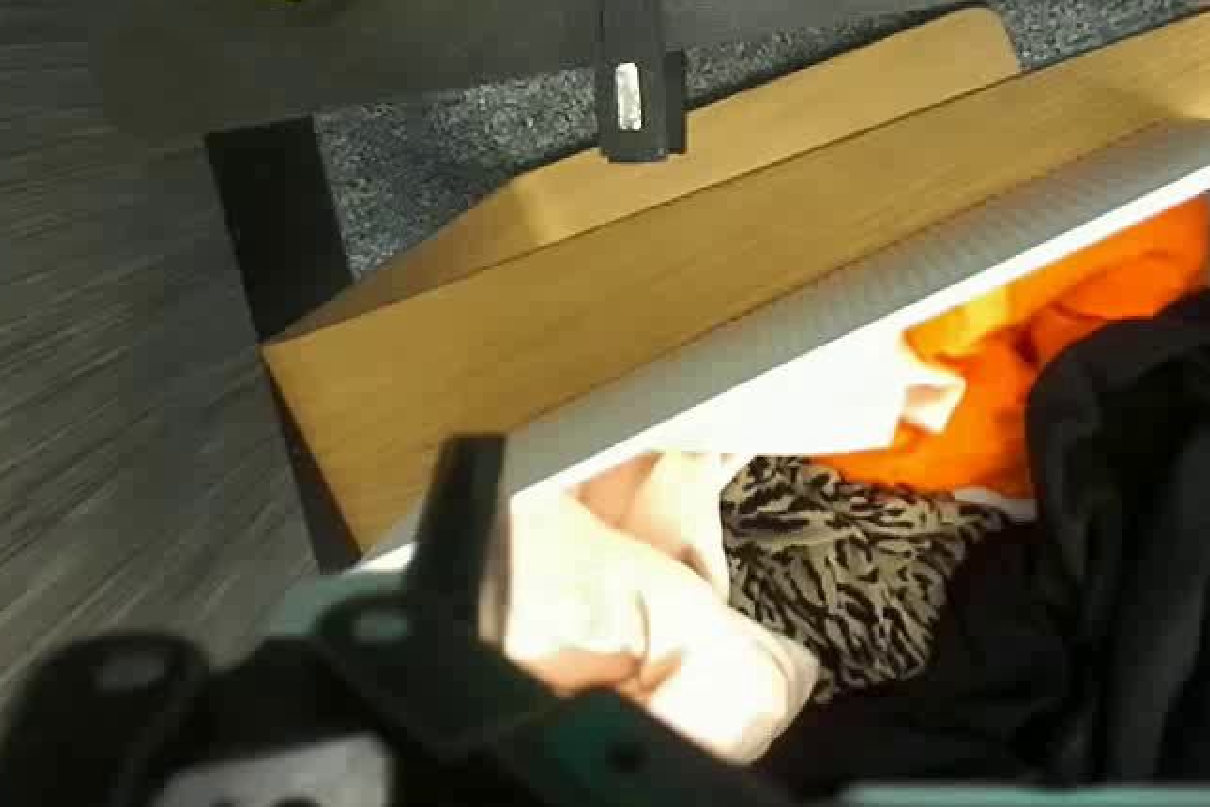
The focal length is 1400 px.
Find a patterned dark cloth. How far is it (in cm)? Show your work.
Pixel: (843, 549)
Edge pixels: (821, 700), (874, 488)
Size in the image = √((874 - 821)² + (700 - 488)²) = 219 px
Physical size ≈ 8.8 cm
Depth = focal length × physical size / size in the image = 1400 × 8.8 / 219 = 56.3 cm
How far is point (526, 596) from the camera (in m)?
0.52
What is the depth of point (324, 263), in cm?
122.7
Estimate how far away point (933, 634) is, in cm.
55.9
